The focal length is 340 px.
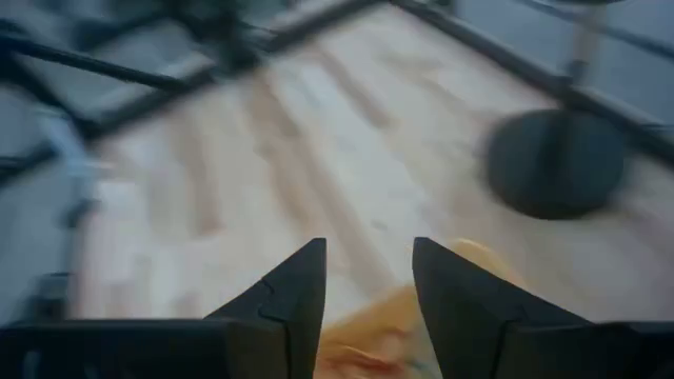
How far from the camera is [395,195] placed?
1.427 ft

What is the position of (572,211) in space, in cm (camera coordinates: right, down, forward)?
(24.7, 1.9, 35.6)

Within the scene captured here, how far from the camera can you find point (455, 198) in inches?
16.17

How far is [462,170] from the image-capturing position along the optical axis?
433 millimetres

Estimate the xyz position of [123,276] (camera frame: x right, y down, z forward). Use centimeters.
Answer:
(-29.4, 11.4, 46.2)

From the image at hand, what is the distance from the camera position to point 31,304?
45.4 cm

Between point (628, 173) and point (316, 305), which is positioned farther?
point (628, 173)

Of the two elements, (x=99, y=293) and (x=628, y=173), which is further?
(x=99, y=293)

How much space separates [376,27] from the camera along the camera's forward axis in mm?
690

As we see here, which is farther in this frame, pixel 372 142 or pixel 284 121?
pixel 284 121

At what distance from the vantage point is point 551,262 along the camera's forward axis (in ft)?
1.116

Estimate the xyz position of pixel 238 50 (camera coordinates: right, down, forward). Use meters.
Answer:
(-0.209, -0.300, 0.711)

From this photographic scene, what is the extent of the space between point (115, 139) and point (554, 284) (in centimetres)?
77.0

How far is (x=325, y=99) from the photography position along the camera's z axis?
1.934 feet

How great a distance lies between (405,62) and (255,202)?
0.356 metres

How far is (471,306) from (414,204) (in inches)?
14.05

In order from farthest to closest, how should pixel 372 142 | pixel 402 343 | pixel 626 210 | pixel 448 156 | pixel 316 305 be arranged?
pixel 372 142
pixel 448 156
pixel 626 210
pixel 402 343
pixel 316 305

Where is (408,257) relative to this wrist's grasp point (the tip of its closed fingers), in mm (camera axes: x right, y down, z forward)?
(67, 53, 271)

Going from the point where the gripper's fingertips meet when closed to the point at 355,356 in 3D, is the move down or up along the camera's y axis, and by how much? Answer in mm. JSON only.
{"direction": "down", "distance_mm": 140}

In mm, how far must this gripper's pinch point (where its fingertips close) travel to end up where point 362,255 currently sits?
292

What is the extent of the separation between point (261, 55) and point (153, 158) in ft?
1.037

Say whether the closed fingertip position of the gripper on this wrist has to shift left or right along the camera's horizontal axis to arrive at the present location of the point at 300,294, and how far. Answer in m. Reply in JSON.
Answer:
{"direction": "left", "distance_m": 0.018}

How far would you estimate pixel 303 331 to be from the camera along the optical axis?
7.1 cm

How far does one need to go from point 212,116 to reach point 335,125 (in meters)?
0.258

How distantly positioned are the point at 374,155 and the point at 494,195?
167 mm

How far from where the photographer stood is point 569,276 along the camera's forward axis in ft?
1.077

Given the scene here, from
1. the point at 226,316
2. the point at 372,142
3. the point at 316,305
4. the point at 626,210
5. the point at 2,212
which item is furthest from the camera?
the point at 2,212
